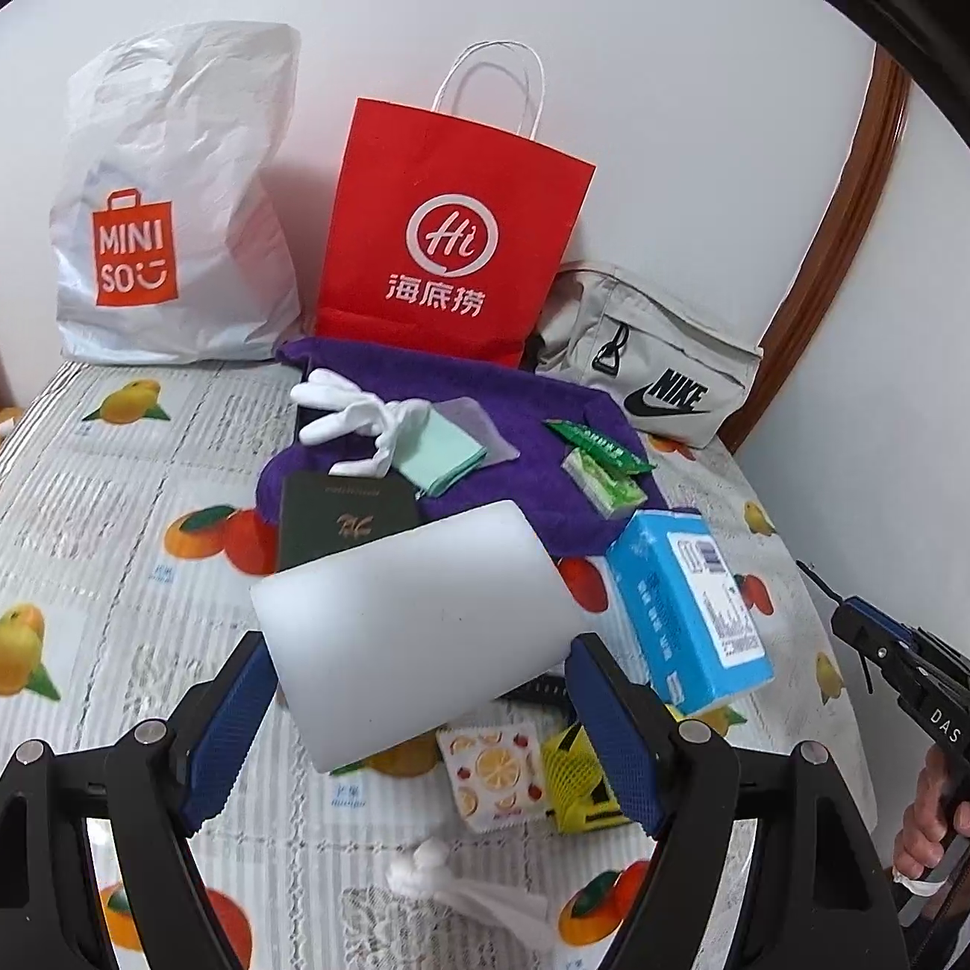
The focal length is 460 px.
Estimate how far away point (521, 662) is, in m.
0.111
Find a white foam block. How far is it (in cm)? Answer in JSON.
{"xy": [393, 634], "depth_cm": 10.9}
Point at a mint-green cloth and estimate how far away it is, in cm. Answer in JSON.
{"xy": [435, 456], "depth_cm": 36.4}
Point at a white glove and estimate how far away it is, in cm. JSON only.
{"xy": [364, 412], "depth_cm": 32.5}
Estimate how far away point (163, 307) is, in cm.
31.0
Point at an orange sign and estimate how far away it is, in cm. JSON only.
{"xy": [132, 237], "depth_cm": 25.4}
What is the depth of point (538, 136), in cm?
37.9
